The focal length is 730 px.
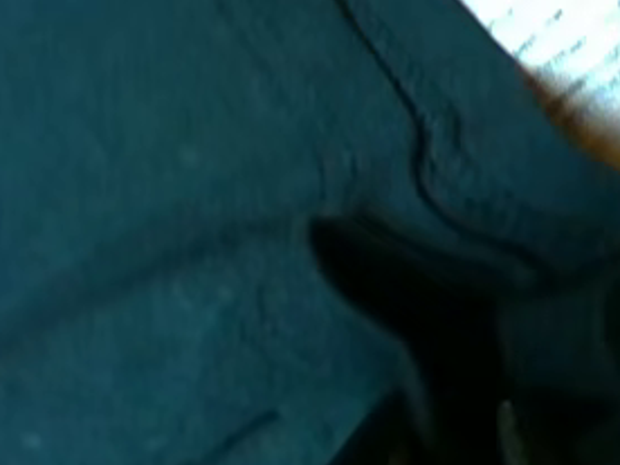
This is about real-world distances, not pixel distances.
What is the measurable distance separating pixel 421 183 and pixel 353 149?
0.041 feet

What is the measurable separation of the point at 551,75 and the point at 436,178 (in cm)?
2.4

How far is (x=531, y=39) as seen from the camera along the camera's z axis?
108 mm

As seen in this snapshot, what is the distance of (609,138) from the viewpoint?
106mm

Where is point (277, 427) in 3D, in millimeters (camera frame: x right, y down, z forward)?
(-5, 36, 143)

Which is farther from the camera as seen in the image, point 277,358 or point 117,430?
point 117,430

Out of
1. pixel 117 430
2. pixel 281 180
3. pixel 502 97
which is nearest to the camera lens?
pixel 502 97

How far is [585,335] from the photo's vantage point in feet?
0.36

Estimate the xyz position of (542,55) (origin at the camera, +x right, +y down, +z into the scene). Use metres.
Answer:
(0.036, -0.028, 0.108)

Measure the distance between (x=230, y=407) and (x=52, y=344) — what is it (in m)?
0.04

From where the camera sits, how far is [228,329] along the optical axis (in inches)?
5.62

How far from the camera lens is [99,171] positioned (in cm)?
14.7

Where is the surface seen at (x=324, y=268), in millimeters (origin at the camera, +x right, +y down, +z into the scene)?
(3, 6, 130)

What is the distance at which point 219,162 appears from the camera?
0.13m

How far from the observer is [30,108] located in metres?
0.15

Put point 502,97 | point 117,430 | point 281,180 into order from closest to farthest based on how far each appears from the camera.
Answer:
point 502,97 → point 281,180 → point 117,430

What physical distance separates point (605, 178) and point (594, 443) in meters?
0.04

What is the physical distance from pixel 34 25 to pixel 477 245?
0.09 m

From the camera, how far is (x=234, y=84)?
12.8cm

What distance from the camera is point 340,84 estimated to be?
0.12 meters

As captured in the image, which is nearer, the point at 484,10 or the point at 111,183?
the point at 484,10
